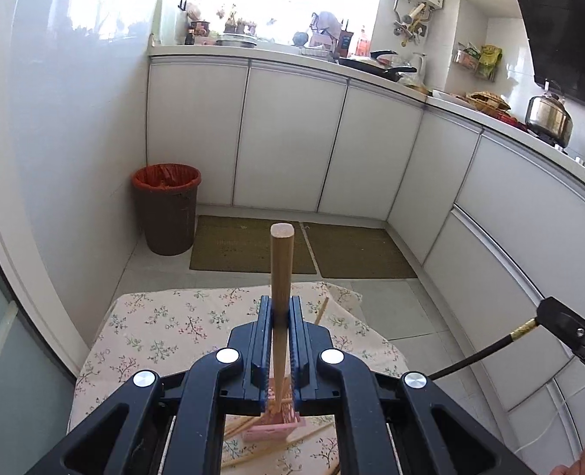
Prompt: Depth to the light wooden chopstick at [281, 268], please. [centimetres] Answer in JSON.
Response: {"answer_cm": 9.7}

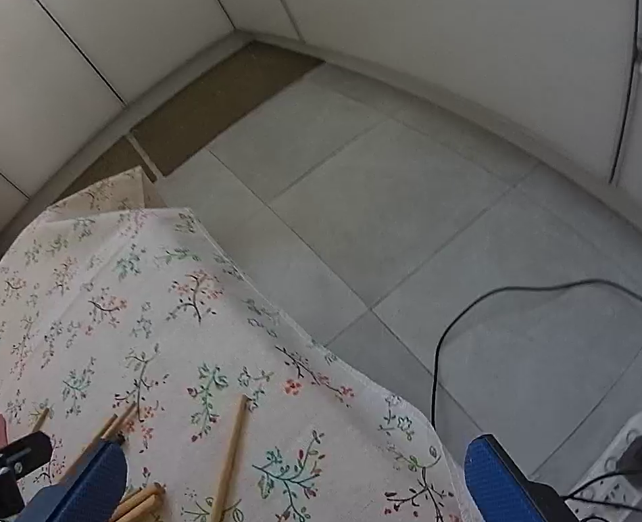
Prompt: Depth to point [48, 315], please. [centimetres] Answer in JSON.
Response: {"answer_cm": 38.1}

